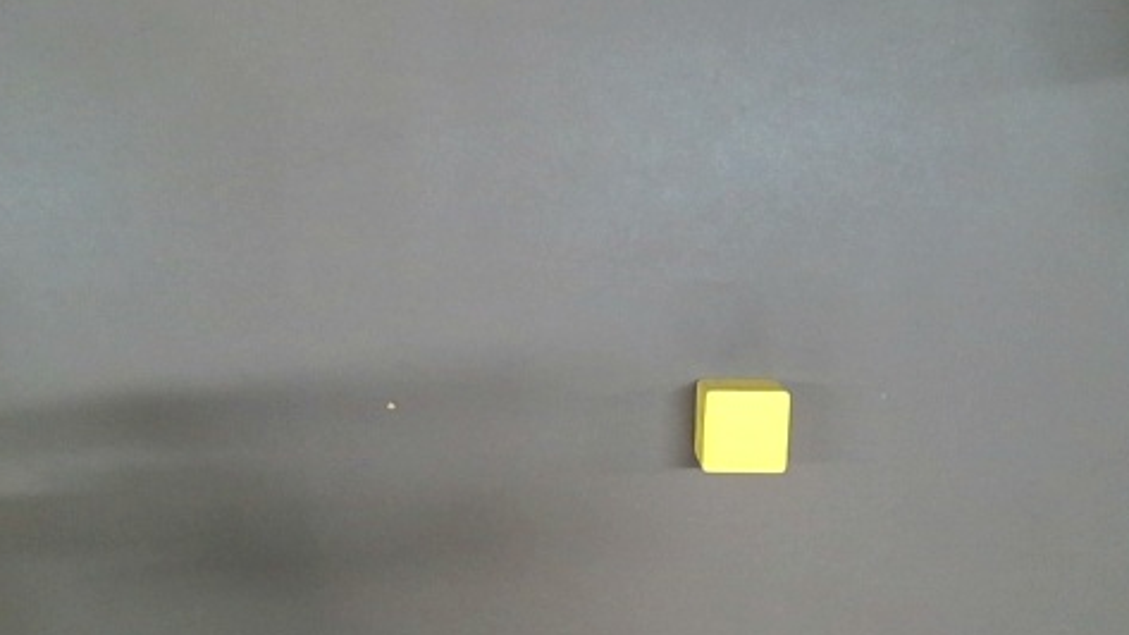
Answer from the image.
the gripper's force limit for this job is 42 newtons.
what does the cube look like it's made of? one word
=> wood
To grasp the block near <741, 426>, what opening width is needed (metres)?
=> 0.058m
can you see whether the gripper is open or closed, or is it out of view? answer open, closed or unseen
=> unseen
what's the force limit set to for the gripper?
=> 42 newtons
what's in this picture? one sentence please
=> a single yellow cube sits on a plain gray surface with some soft shadows and a tiny pale speck off to the left.
